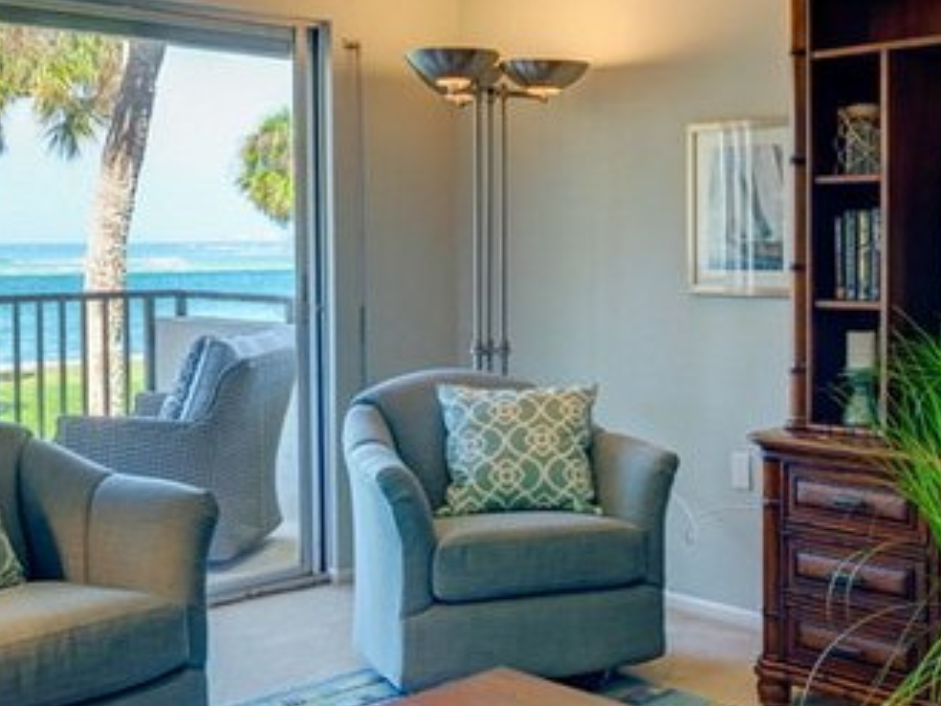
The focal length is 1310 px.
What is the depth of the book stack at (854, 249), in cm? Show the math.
Endpoints: (858, 208), (858, 303)
Real span ≈ 26.8 cm
Span in pixels = 303 - 208 = 95 px
Depth = focal length * real span / span in pixels = 1310 * 26.8 / 95 = 369.6 cm
